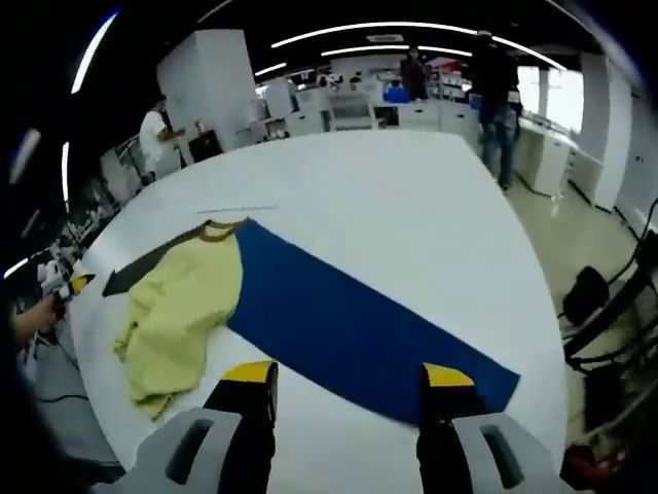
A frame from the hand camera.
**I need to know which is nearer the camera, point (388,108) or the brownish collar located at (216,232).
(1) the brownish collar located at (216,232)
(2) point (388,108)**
1

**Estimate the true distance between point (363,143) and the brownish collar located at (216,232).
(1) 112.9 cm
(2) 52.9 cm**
2

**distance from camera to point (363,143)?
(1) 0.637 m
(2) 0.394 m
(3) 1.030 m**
1

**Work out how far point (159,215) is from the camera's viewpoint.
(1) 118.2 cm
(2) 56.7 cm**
2

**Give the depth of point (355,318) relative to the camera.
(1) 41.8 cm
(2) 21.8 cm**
2

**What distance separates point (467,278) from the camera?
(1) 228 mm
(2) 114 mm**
1

